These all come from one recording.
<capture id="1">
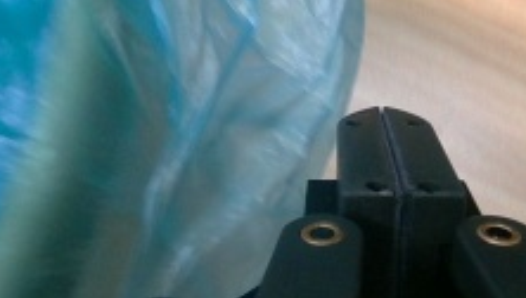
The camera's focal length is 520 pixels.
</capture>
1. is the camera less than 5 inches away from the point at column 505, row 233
Yes.
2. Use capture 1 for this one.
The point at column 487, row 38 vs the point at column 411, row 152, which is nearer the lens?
The point at column 411, row 152.
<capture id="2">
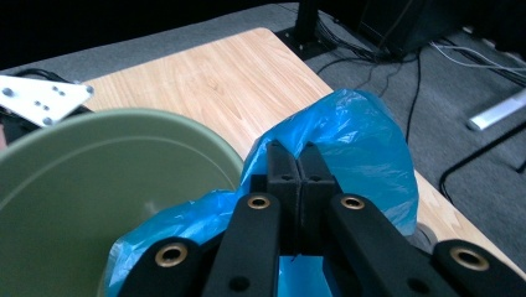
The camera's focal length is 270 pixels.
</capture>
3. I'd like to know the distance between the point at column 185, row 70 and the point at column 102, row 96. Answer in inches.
6.5 inches.
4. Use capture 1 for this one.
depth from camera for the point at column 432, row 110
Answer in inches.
10.3 inches.
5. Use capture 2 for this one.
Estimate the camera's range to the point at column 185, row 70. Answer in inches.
21.9 inches.
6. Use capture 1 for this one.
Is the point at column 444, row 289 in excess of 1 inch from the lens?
Yes.
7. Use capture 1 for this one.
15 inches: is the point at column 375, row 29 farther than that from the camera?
No.
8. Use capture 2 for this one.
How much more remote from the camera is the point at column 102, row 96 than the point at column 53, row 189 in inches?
11.1 inches.
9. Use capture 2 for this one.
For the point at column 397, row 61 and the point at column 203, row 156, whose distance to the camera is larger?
The point at column 397, row 61.
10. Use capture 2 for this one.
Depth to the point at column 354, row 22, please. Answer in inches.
61.6 inches.
